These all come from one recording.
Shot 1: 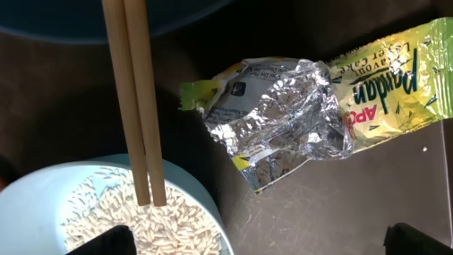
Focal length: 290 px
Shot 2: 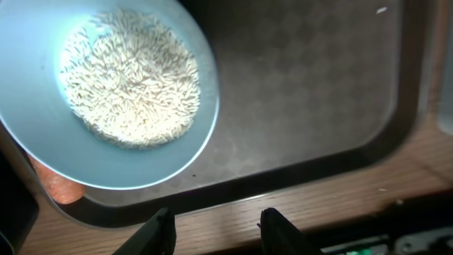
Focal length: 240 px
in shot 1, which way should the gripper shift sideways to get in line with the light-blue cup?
left

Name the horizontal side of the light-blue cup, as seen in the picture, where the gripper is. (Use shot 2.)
right

